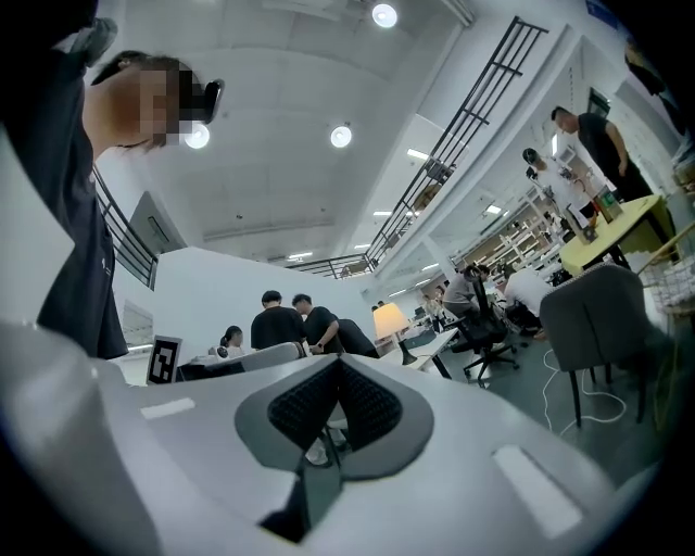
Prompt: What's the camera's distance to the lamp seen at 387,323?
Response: approximately 87.5 cm

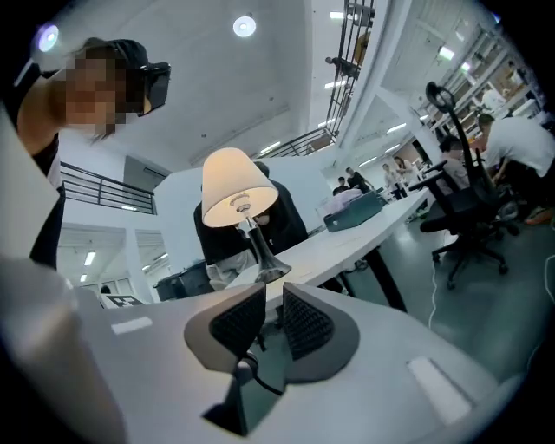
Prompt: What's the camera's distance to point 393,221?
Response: approximately 21.9 cm

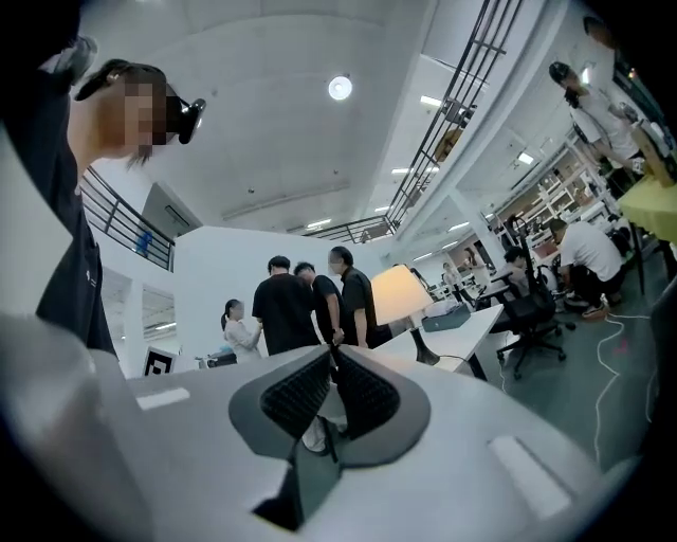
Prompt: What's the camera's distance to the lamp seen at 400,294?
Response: approximately 48.1 cm

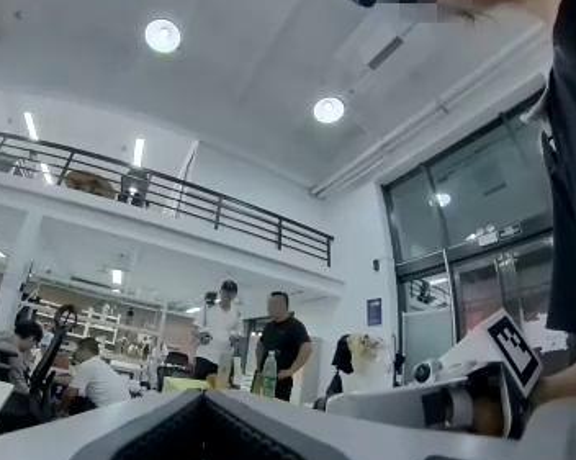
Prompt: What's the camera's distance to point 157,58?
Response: approximately 372.9 cm

